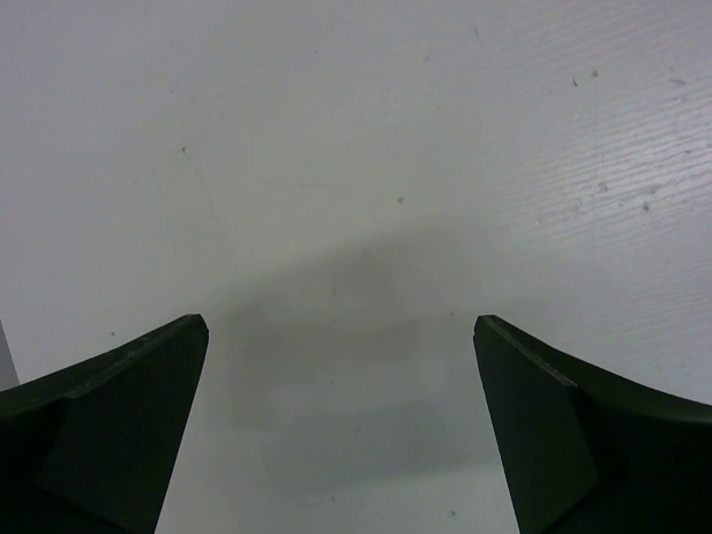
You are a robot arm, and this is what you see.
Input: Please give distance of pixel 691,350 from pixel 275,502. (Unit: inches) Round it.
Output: 8 in
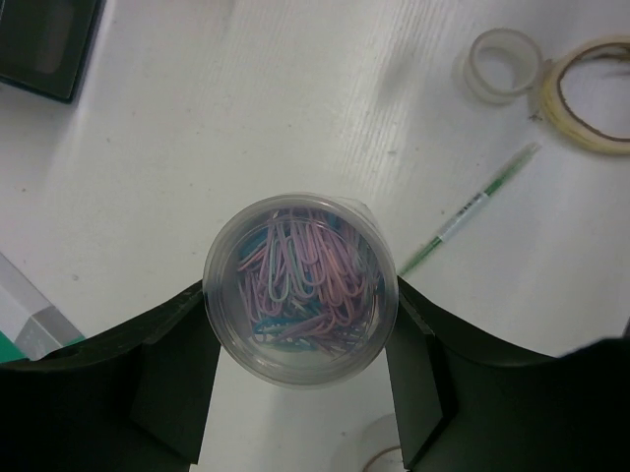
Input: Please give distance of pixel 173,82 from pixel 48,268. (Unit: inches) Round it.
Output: 8 in
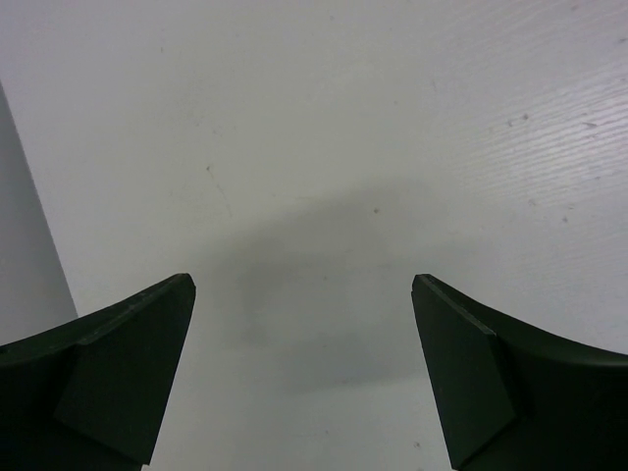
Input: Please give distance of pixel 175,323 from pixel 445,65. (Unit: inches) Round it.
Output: 7 in
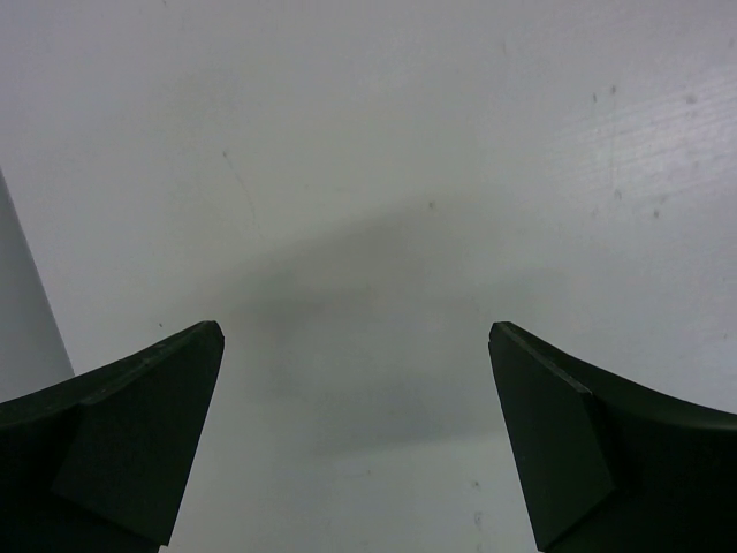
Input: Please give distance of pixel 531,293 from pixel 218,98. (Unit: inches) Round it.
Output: 8 in
